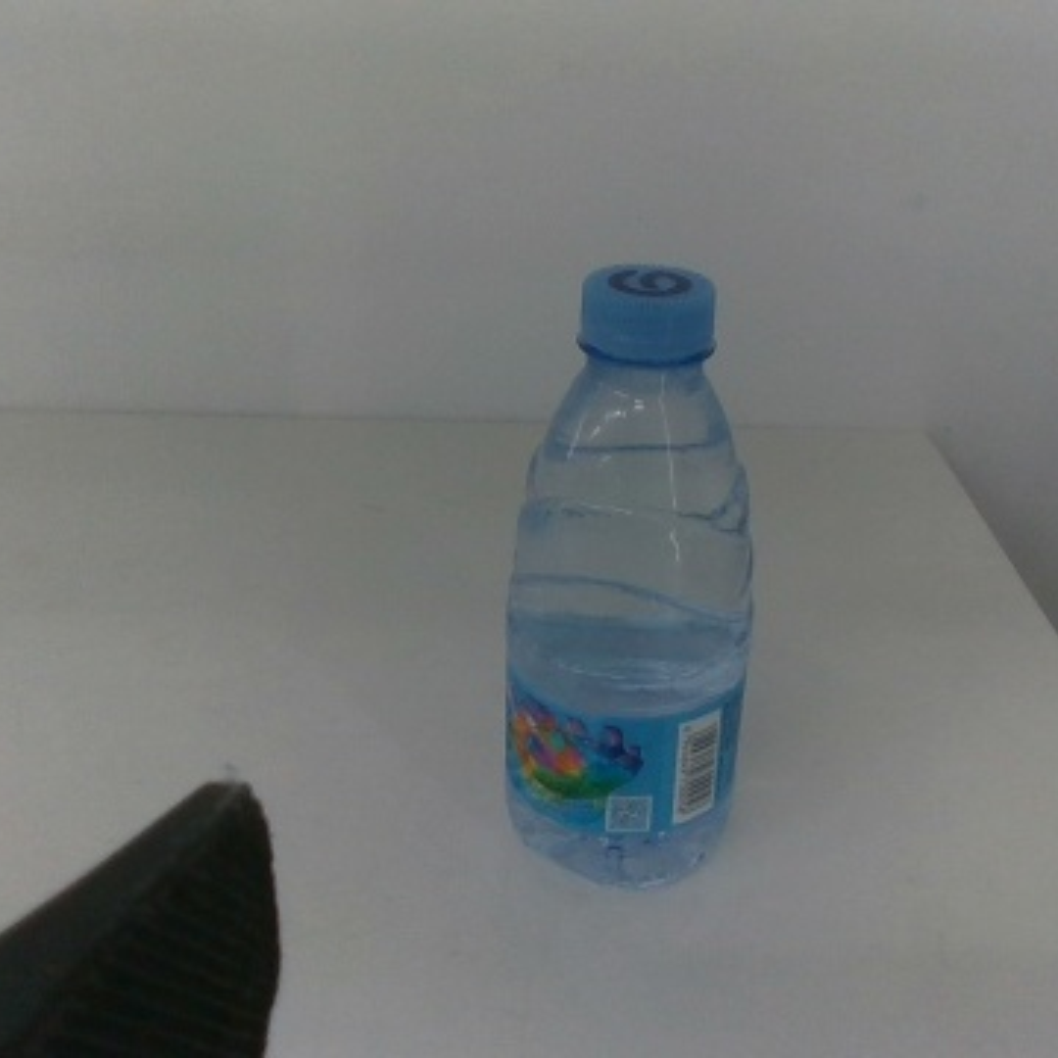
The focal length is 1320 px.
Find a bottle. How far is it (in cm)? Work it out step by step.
Location: (633, 553)
Endpoints: (516, 572), (751, 579)
Apparent size = √((751 − 516)² + (579 − 572)²) = 235 px
True size ≈ 6.1 cm
Depth = focal length × true size / apparent size = 1320 × 6.1 / 235 = 34.3 cm
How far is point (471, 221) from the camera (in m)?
0.59
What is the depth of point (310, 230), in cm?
58.9
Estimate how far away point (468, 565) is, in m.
0.53
